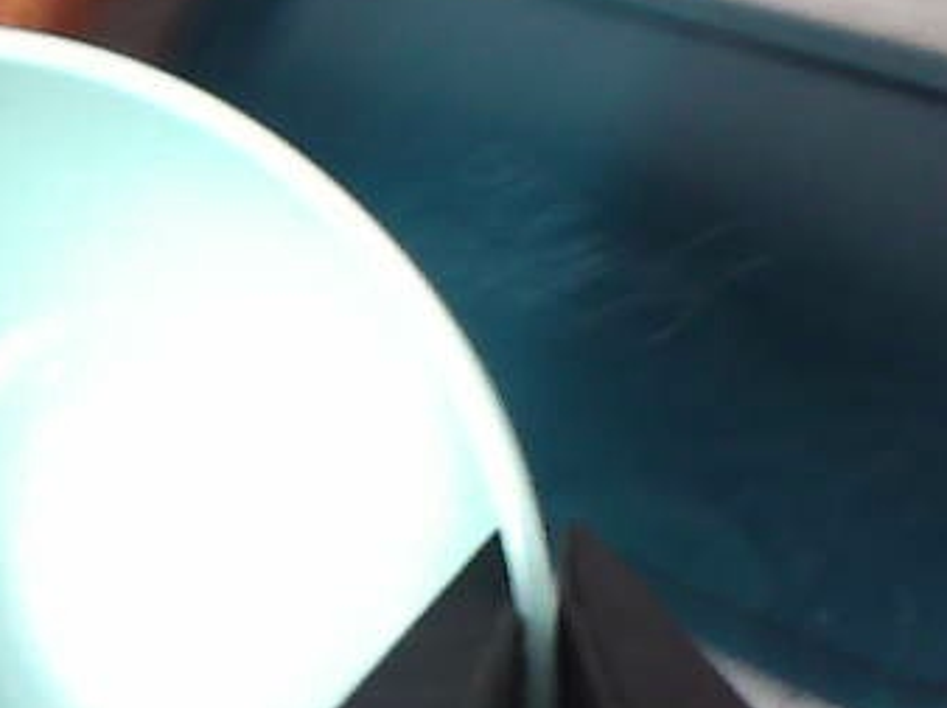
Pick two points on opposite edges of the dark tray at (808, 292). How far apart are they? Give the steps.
Physical size ≈ 14.4 cm
Edges: (556, 529), (723, 1)
Apparent size = √((723 − 556)² + (529 − 1)²) = 554 px
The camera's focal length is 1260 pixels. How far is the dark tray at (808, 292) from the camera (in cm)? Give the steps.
Depth = focal length × physical size / apparent size = 1260 × 14.4 / 554 = 32.8 cm
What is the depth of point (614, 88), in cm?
33.7
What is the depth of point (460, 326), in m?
0.33
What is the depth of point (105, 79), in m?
0.14
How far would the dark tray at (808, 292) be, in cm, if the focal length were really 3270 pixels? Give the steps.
Depth = focal length × physical size / apparent size = 3270 × 14.4 / 554 = 85.0 cm
